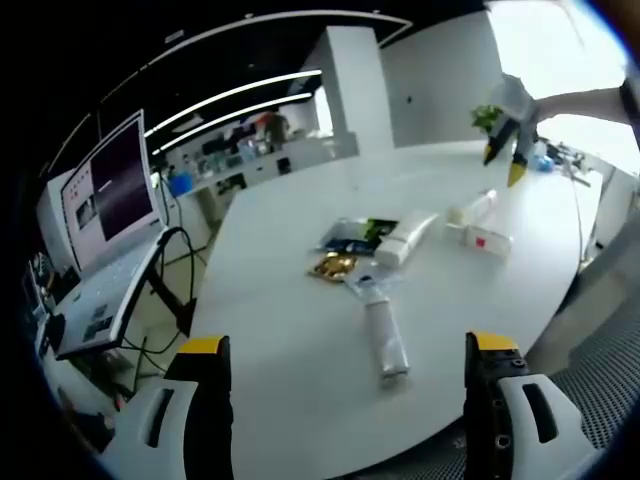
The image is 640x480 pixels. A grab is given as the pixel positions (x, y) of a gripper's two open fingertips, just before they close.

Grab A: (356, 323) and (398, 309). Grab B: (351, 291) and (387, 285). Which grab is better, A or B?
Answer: A

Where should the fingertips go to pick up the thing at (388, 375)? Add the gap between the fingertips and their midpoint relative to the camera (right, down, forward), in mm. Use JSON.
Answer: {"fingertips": [[359, 330], [402, 320]], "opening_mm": 48, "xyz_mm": [44, 85, 214]}

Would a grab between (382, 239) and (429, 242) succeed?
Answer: Yes

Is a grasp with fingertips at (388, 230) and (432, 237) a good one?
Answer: Yes

